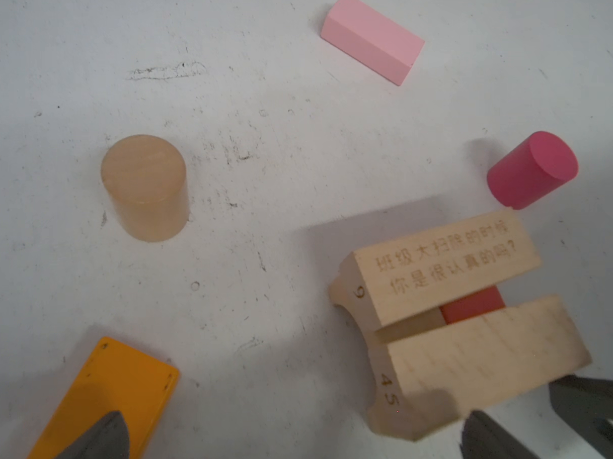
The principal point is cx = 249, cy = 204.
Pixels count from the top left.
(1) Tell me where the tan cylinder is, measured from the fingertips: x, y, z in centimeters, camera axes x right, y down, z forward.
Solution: -5.0, -6.8, 2.6
